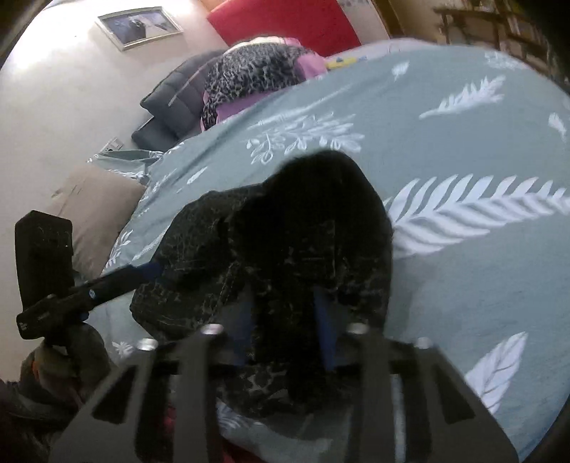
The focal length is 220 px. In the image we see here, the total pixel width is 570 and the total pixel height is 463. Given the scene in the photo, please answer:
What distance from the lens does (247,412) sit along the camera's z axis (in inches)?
4.06

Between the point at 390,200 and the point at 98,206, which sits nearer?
the point at 390,200

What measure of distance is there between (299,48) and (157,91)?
3.094 ft

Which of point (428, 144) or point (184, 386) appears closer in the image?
point (184, 386)

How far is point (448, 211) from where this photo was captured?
6.35 inches

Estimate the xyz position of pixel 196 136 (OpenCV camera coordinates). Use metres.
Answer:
(-0.353, -0.395, 0.789)

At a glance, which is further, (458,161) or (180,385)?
(458,161)

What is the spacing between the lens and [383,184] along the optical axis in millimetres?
224

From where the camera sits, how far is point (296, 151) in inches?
14.66

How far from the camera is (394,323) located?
5.08 inches

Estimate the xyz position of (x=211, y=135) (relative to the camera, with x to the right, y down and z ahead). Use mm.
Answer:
(-242, -332, 670)

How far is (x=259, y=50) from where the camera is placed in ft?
2.954

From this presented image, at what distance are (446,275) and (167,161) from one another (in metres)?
0.950

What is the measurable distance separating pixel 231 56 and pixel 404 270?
150.1 cm

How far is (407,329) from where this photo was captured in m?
0.121

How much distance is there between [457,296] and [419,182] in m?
0.134

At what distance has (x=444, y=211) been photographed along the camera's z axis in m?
0.164

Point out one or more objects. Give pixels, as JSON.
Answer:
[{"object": "red headboard", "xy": [285, 25]}]
